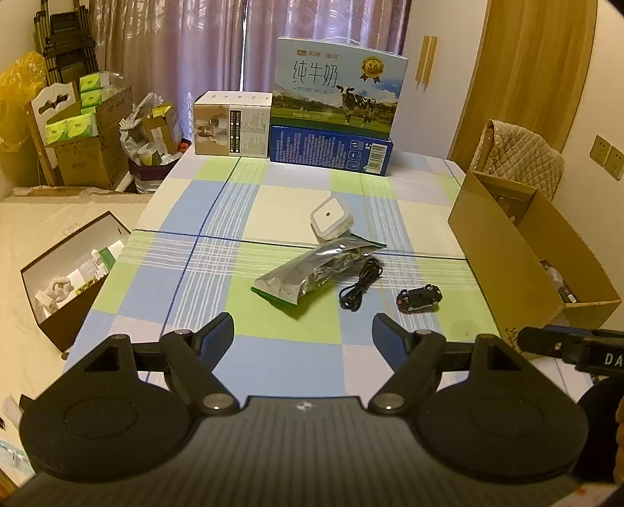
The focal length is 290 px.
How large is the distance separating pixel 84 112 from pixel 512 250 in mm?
1662

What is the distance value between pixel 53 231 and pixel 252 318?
96.8cm

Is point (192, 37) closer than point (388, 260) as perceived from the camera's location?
No

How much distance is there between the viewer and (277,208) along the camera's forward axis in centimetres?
54.1

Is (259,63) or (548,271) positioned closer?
(548,271)

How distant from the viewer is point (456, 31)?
69.9cm

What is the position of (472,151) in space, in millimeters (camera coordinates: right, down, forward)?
(557, -316, 812)

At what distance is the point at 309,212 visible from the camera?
543mm

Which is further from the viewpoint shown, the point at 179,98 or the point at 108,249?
the point at 179,98

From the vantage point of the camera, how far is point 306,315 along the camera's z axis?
374mm

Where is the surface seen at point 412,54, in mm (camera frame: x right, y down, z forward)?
(520, -928, 1106)

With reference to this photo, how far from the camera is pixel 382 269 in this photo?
45.2cm

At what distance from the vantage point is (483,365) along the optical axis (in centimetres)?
6.8

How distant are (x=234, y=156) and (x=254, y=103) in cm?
13.9

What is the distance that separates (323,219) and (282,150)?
26.2 centimetres

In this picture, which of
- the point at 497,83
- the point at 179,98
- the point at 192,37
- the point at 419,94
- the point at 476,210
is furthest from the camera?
the point at 179,98

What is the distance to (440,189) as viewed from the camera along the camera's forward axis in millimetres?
683

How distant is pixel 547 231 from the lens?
467 mm

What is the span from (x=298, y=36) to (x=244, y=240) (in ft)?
4.49

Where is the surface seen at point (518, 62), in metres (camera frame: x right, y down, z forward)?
(0.672, -0.578, 0.583)

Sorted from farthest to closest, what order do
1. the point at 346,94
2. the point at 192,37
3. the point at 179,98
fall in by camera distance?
the point at 179,98
the point at 192,37
the point at 346,94

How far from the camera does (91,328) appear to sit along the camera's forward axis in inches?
11.93

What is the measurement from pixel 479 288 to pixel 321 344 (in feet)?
1.01
